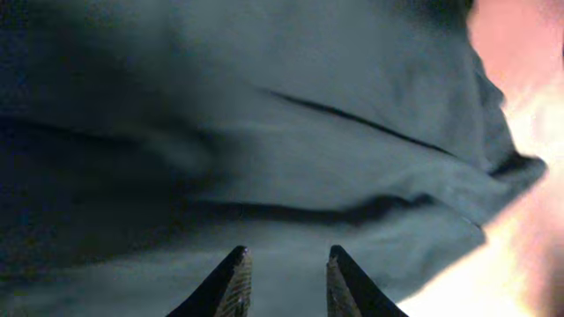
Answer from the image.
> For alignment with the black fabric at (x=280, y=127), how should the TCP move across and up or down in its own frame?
left by 0.001 m and up by 0.022 m
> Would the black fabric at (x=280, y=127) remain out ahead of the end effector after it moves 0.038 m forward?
yes
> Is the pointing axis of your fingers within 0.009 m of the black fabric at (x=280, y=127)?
no
